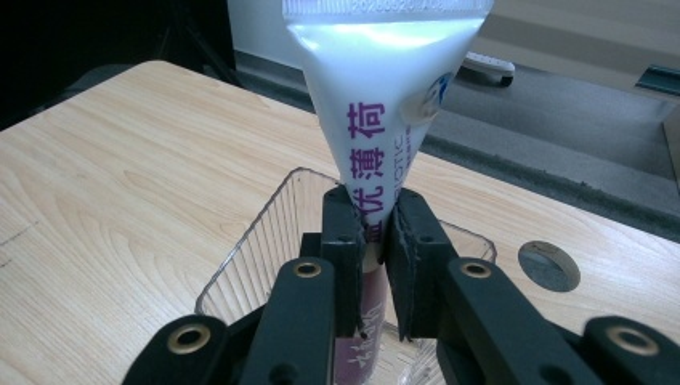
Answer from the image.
The white toothpaste tube at <384, 95> sits 0.072 meters from the camera.
In this image, the depth of the spot at <156, 125> is roughly 0.394 meters.
The camera is separated from the spot at <92, 175> by 0.336 meters.
The picture puts the spot at <72, 231> at a depth of 0.292 meters.
The camera sees the spot at <93, 252> at a depth of 0.279 meters.
The estimated depth of the spot at <84, 316> from the camera is 0.244 meters.
From the viewpoint of this photo, the spot at <536, 34> is 1.081 meters away.
Relative to the camera, the spot at <377, 44> sits at a depth of 0.068 meters.
